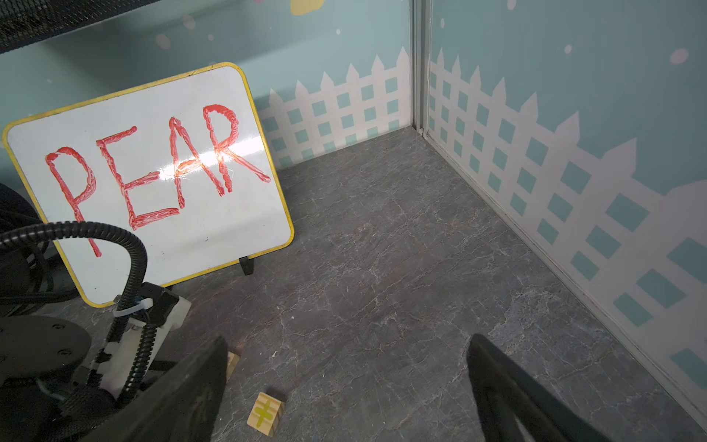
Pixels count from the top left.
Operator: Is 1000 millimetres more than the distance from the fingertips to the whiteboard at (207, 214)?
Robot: yep
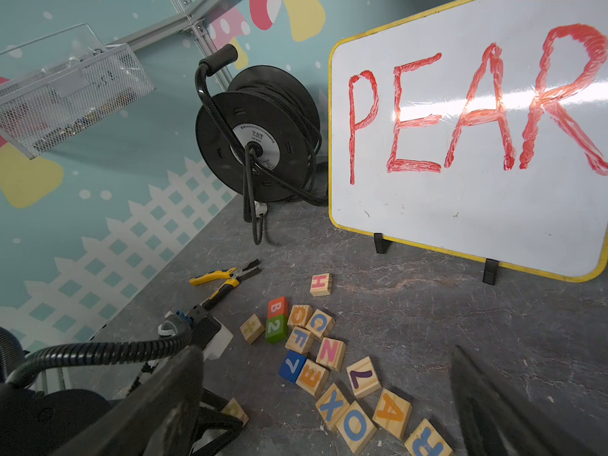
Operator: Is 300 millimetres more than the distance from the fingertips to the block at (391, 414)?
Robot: yep
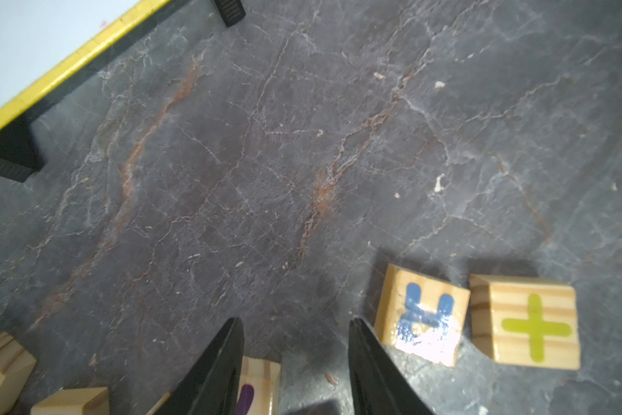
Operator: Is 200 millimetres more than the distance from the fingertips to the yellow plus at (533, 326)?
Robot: yep
